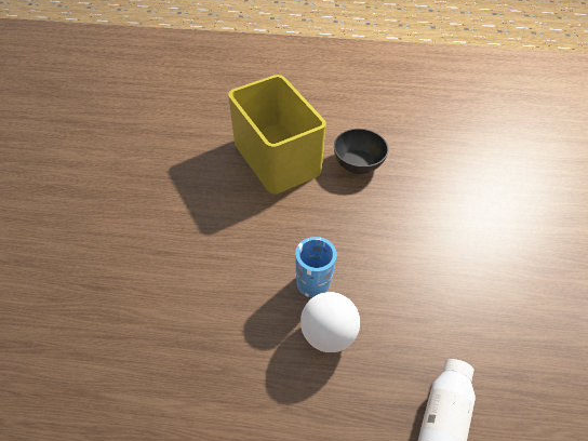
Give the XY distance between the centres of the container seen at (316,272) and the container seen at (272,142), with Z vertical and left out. Approx. 0.233 m.
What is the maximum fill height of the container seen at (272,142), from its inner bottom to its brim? Approx. 0.091 m.
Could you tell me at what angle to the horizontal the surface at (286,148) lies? Approx. 89 degrees.
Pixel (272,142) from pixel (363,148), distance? Approx. 0.145 m.
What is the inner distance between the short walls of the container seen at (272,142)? Approx. 0.127 m.
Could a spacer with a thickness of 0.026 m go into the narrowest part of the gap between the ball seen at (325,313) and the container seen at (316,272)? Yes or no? No.
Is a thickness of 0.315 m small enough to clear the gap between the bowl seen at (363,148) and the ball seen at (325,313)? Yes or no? No.
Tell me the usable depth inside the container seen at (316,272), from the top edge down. Approx. 0.064 m.
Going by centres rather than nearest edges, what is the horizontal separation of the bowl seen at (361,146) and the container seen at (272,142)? Approx. 0.128 m.
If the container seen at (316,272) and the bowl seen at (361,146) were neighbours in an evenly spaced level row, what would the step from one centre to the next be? Approx. 0.226 m.
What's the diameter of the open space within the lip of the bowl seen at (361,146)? Approx. 0.078 m.
